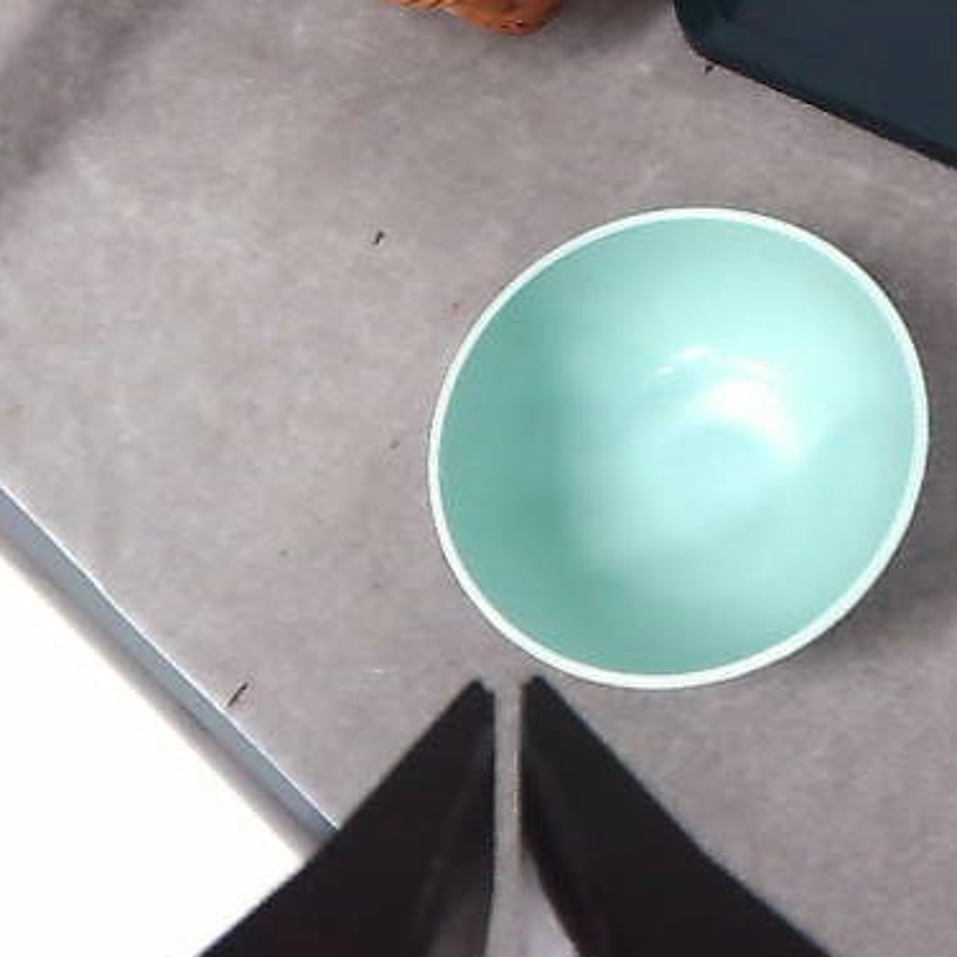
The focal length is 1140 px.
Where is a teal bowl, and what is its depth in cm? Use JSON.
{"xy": [680, 426], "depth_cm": 32.8}
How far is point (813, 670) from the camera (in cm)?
29.7
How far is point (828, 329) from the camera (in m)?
0.287
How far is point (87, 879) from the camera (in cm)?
35.8
